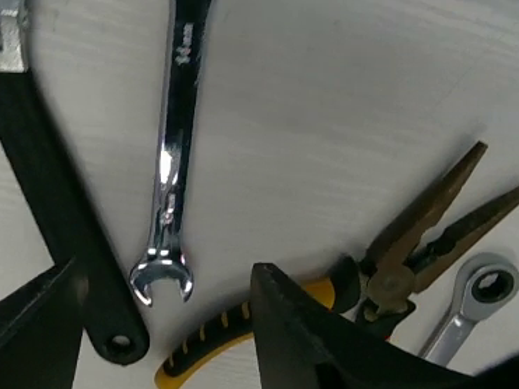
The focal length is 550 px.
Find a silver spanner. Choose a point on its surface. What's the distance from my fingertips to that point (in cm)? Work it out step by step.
Where the fingertips would meet: at (168, 272), depth ≈ 14.9 cm
Silver spanner: at (488, 281), depth ≈ 21.6 cm
Forward = object depth - fingertip depth = 21.6 - 14.9 = 6.7 cm
Right of the fingertips ≈ 12.5 cm
Down from the fingertips ≈ 1.2 cm
Distance = √(forward² + right² + down²) = √(6.7² + 12.5² + 1.2²) = 14.2 cm
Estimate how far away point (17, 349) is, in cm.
9.1
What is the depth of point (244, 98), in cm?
18.2
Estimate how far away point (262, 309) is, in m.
0.133
